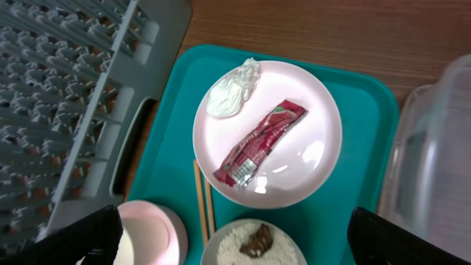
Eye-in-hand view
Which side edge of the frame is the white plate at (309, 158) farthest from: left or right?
Left.
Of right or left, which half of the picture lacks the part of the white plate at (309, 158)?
Left.
